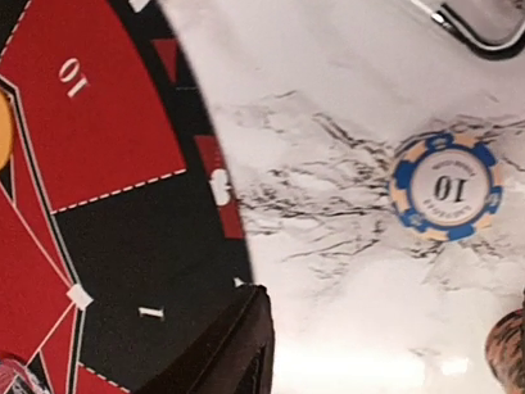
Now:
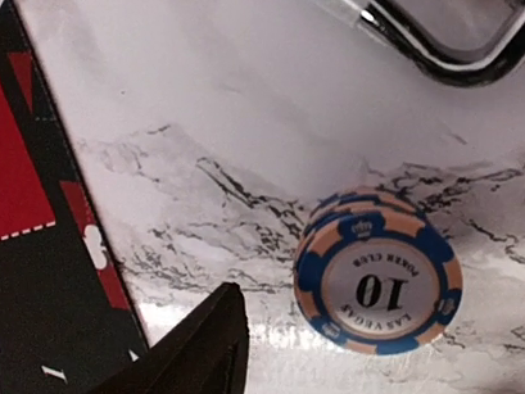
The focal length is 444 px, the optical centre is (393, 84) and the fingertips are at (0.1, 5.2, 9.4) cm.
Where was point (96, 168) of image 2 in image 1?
[229, 125]
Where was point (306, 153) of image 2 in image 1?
[393, 108]
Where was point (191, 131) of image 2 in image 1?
[311, 95]
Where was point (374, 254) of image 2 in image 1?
[447, 160]
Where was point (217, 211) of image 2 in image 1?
[326, 152]
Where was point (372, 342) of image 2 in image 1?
[445, 228]
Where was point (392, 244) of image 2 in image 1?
[458, 153]
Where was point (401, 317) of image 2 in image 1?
[463, 208]
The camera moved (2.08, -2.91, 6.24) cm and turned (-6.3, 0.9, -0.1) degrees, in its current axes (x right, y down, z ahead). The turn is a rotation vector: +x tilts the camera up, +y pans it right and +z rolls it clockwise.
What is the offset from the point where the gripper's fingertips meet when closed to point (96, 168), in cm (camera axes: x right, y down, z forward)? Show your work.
In image 1: (229, 125)
Lens distortion: too large to triangulate
Estimated depth: about 11.7 cm
Right of the camera: about -9.4 cm
Down from the camera: about 2.7 cm
From the fingertips = (right, down, depth) - fingertips = (-9.4, 2.7, 11.7) - (0.1, 5.2, 9.4) = (-9.5, -2.5, 2.3) cm
Would the fingertips close on that exact spot? no
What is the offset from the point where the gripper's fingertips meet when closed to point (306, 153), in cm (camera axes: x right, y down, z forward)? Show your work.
In image 1: (393, 108)
Lens distortion: small
Corrected for the turn = (393, 108) rotated by (6.3, -0.9, 0.1) degrees = (386, 59)
Parallax in y = 59 - 153 = -94 px
Pixels from centre = 59 - 84 = -25 px
Depth = (focal length * move down - pixels from centre * move ahead) / parallax = (444 * (-2.91) - (-25) * 6.24) / (-94) = (-1292.04 - (-156)) / (-94) = -1136.04 / (-94) = 12.1 cm
Right of the camera = (x - centre x) * depth / focal length = (306 - 393) * 12.1 / 444 = -2.4 cm
Down from the camera = (y - centre y) * depth / focal length = (153 - 84) * 12.1 / 444 = 1.9 cm
From the fingertips = (right, down, depth) - fingertips = (-2.4, 1.9, 12.1) - (0.1, 5.2, 9.4) = (-2.5, -3.3, 2.7) cm
Would the fingertips close on that exact spot? no
